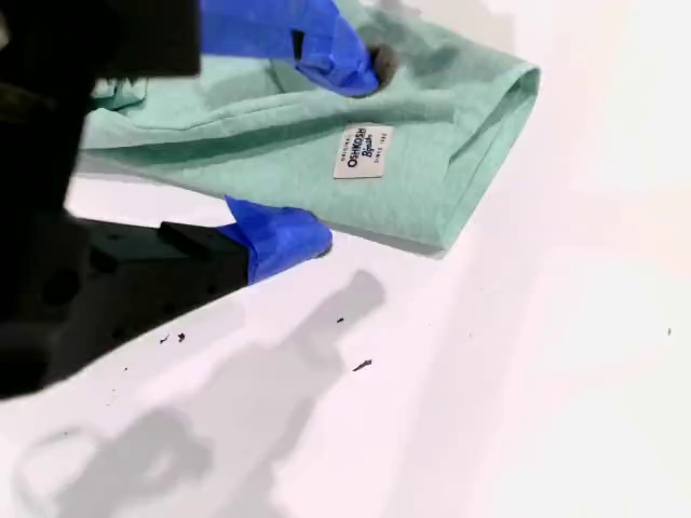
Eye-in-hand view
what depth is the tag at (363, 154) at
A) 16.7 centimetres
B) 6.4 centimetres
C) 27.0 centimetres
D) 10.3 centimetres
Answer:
A)
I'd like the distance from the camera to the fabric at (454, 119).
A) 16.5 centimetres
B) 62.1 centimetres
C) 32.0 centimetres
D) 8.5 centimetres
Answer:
A)
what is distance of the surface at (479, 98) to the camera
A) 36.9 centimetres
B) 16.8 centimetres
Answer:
B)
